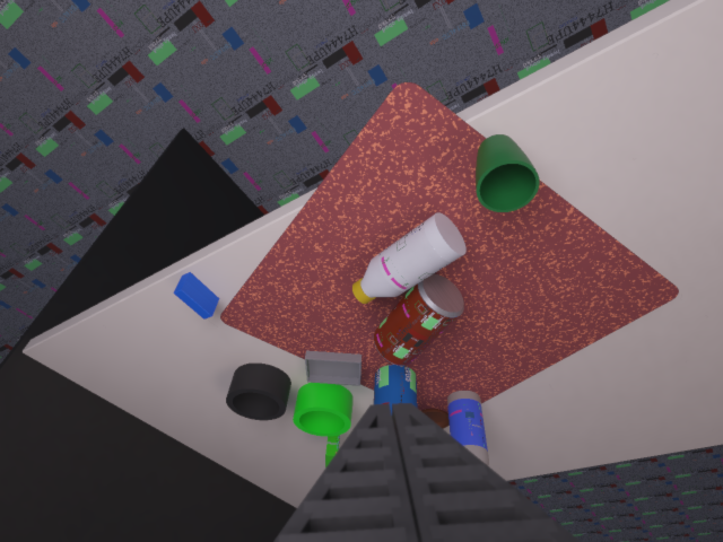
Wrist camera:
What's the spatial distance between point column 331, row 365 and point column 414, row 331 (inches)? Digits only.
8.4
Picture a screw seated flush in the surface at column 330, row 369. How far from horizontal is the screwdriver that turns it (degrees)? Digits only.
89
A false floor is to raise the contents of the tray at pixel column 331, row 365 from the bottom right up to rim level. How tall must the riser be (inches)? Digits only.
0.5
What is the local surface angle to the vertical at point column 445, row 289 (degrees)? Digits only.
0
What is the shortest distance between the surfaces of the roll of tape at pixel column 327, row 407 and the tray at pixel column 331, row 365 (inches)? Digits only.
0.8
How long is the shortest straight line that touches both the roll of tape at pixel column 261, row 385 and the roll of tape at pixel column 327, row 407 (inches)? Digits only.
0.6
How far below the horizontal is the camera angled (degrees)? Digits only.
47
